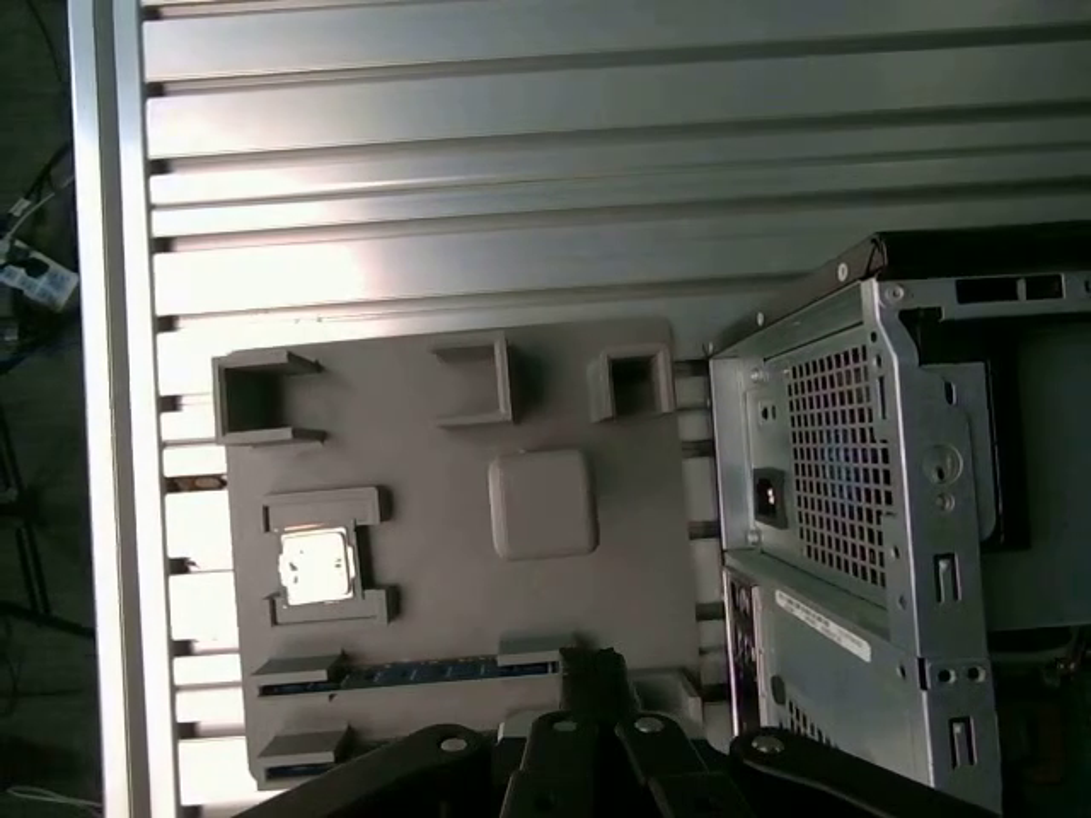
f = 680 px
Operator: Is the cpu under 0.08 m wide? Reply YES or NO.
Robot: YES
Operator: Relative to the grey tray at pixel (x=428, y=513), how far left/right, up/down and forward/back is the cpu at pixel (x=319, y=568), using the camera's directions? I need it in m. A rough figure will do.
Robot: left: 0.05 m / down: 0.02 m / back: 0.01 m
